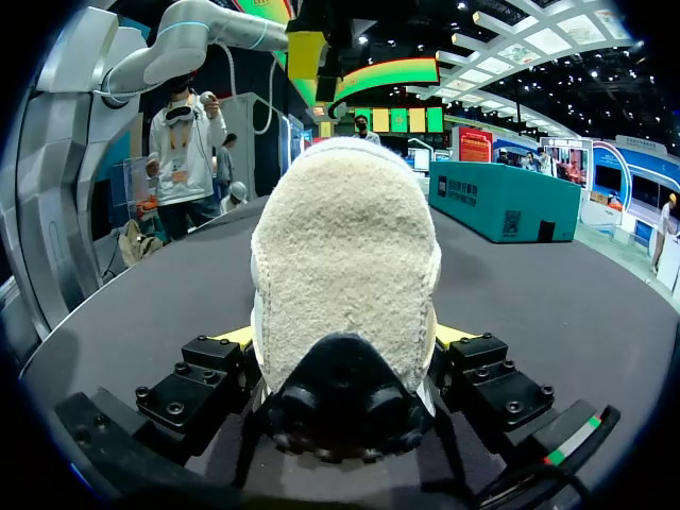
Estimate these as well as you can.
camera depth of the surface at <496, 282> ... 22 centimetres
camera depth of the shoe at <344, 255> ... 6 centimetres
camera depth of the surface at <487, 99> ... 519 centimetres
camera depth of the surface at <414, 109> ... 574 centimetres
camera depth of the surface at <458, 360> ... 7 centimetres
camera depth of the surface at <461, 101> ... 572 centimetres
